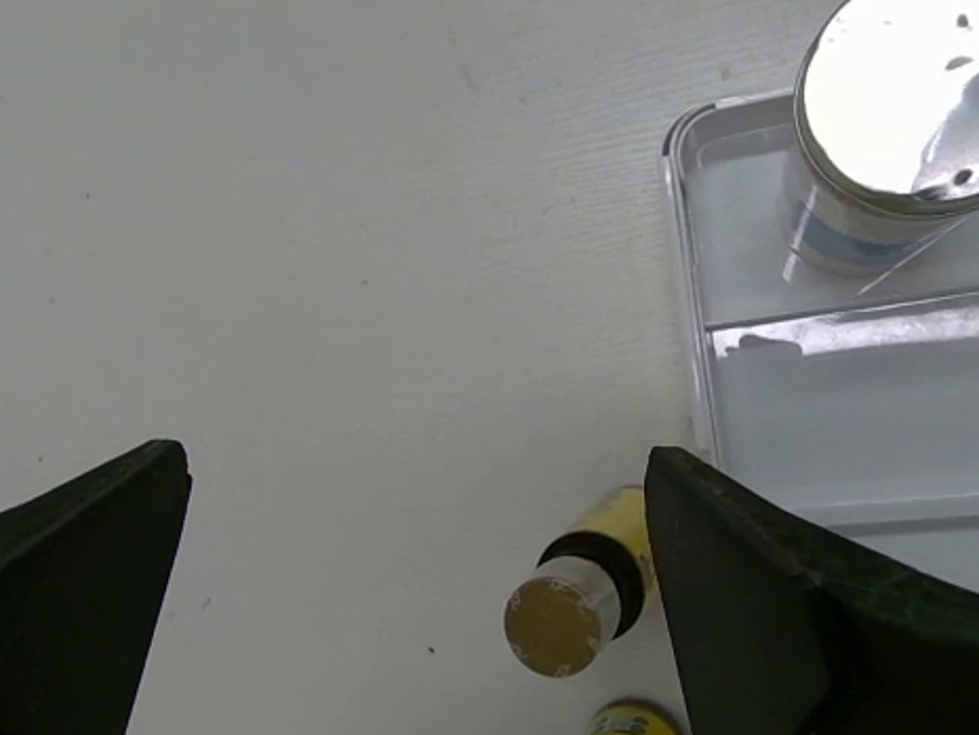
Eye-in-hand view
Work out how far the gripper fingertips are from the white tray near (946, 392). Approx. 262 mm.
